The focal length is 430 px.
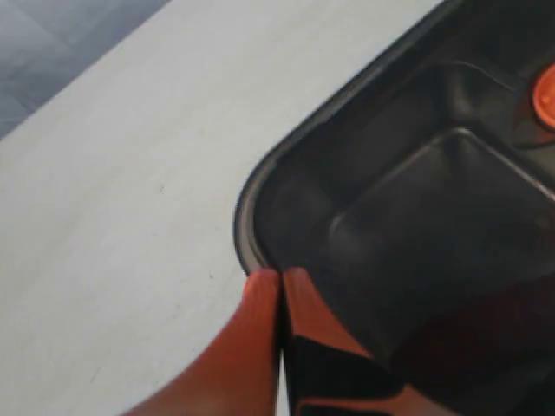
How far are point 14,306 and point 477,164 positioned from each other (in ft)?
1.185

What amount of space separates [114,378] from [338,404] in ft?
0.843

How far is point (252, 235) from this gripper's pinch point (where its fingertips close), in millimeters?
78

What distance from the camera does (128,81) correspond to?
43.0cm

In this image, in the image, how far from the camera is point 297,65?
1.073ft

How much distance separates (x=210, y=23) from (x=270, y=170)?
0.851 ft

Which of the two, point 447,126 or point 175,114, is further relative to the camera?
point 175,114

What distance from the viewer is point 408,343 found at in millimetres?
202

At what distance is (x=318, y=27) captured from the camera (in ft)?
1.101

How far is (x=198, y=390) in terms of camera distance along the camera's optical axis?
0.064 meters

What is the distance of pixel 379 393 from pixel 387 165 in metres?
0.186

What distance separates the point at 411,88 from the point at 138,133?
0.252 metres

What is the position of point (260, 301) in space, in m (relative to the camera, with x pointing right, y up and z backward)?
(-0.003, -0.025, -0.096)

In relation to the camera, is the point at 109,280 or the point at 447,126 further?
the point at 109,280

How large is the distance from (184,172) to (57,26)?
306mm

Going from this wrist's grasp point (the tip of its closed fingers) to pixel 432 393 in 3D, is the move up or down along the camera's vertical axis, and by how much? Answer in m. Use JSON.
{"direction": "down", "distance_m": 0.057}

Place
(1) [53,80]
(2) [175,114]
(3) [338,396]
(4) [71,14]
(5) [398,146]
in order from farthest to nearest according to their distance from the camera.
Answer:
(1) [53,80] → (4) [71,14] → (2) [175,114] → (5) [398,146] → (3) [338,396]

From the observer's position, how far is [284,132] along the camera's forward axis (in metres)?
0.302

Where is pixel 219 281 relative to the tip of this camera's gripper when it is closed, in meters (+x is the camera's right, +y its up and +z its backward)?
(-0.037, -0.026, -0.149)

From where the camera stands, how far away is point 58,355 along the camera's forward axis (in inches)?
12.00

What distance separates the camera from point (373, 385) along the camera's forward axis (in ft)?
0.216

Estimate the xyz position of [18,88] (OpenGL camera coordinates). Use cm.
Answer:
(-32.5, 12.7, -54.5)

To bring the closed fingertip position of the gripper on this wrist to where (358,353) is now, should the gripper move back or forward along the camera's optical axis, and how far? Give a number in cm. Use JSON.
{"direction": "back", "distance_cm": 4.3}

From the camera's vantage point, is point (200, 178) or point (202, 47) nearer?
point (200, 178)

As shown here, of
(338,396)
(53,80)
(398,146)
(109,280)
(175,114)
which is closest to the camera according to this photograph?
(338,396)

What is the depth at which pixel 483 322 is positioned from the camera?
0.191m

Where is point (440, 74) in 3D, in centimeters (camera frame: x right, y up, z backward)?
(8.6, 5.9, -22.3)
